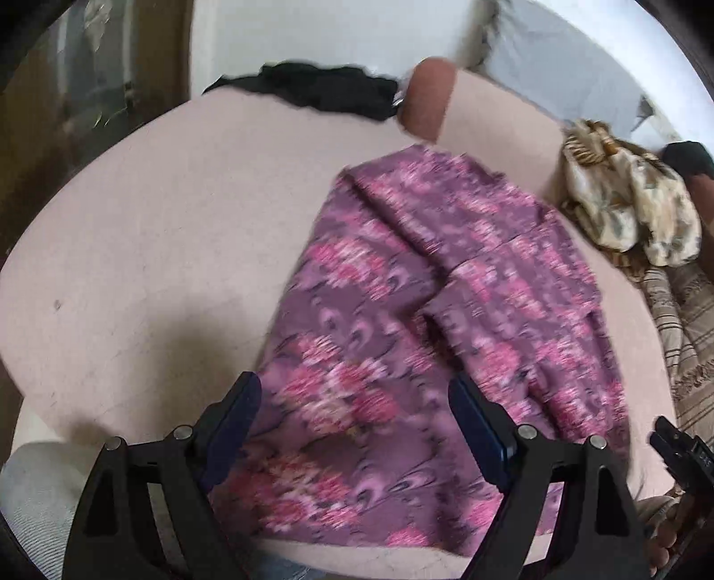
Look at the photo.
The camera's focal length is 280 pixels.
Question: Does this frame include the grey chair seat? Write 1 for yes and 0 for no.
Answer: 0

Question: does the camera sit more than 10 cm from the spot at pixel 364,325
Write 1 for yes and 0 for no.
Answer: 1

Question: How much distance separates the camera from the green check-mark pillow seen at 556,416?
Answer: Not in the image.

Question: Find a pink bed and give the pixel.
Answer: 156,250

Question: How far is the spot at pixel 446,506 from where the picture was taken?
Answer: 12.7 cm.

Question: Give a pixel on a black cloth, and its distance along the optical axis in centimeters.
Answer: 321,89, 43.4 cm

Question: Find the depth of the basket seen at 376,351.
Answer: Can't see any basket.

